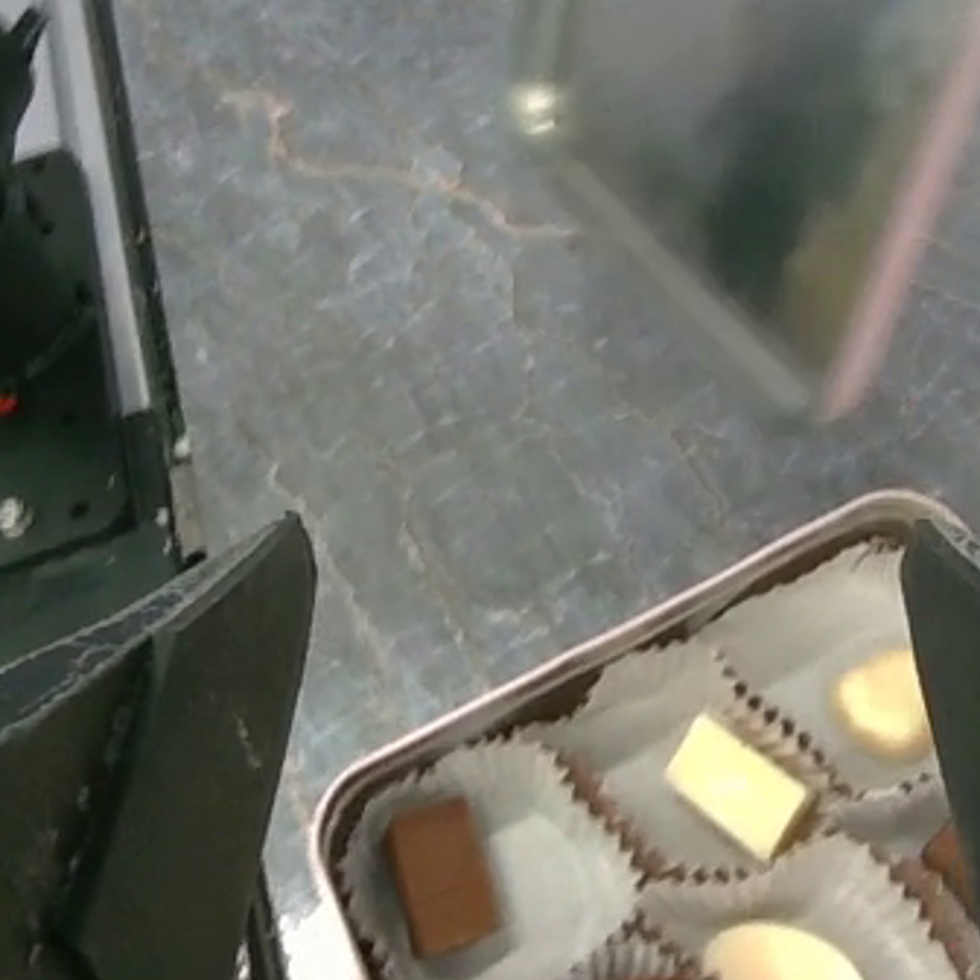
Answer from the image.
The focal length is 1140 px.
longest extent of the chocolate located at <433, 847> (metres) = 0.04
